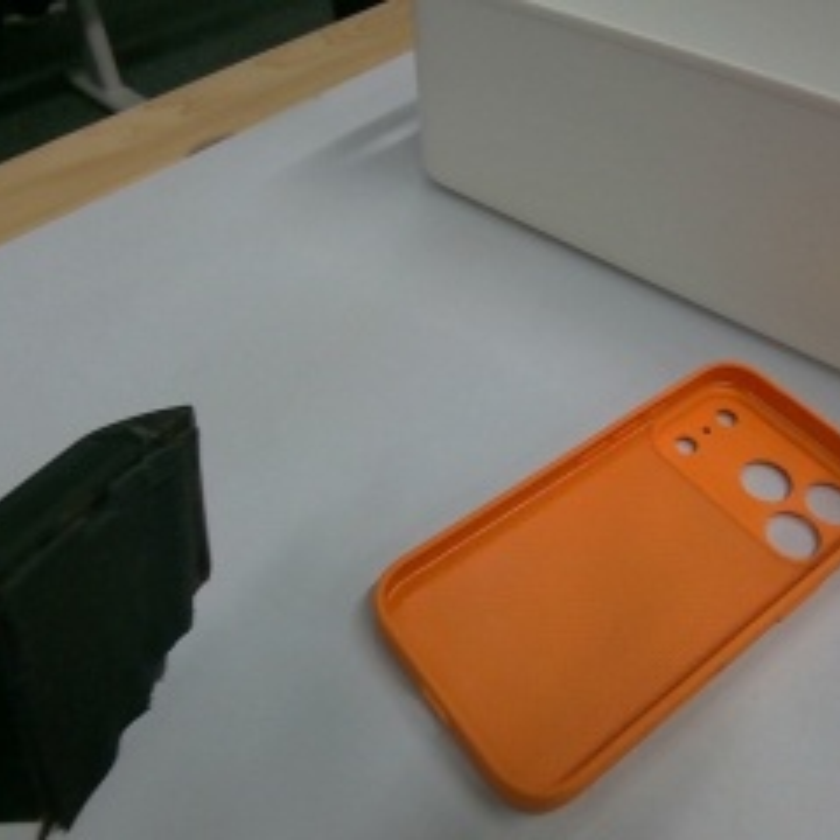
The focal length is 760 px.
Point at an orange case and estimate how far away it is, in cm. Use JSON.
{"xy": [568, 610], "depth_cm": 21.2}
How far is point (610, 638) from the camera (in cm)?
20.7
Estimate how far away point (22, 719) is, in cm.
6.3
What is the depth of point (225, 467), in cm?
24.1
